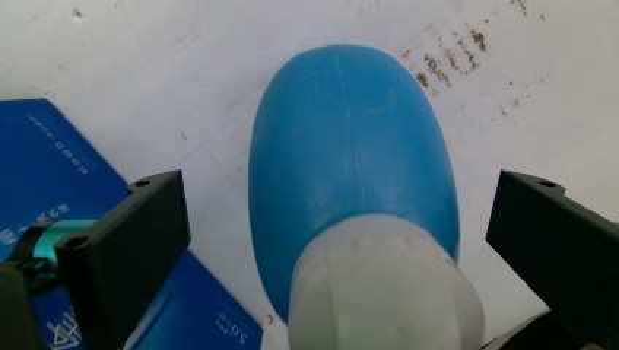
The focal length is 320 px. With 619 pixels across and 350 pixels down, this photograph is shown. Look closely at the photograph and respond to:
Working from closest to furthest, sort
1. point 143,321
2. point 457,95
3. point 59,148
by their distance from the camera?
1. point 143,321
2. point 59,148
3. point 457,95

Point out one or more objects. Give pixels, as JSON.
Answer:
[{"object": "bottle", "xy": [349, 146]}]

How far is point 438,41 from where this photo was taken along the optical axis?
0.216 metres

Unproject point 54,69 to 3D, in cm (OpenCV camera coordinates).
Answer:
(-17.3, -7.2, 21.3)

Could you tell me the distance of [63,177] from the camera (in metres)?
0.190

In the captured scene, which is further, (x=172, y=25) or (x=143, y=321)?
(x=172, y=25)

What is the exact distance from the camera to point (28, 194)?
0.537 ft

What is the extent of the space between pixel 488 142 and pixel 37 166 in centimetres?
29.6

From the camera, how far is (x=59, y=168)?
7.51 inches

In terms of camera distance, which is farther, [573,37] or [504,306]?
[504,306]

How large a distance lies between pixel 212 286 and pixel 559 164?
0.289 meters

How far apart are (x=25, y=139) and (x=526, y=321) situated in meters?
0.407

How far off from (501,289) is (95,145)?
1.144 feet

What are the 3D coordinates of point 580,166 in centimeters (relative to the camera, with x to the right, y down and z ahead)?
(21.1, -0.6, 24.5)

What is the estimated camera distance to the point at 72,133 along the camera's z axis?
0.713 ft

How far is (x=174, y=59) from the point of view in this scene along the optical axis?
0.702 ft

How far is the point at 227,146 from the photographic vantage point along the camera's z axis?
232 millimetres

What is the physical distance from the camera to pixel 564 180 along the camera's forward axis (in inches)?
9.75
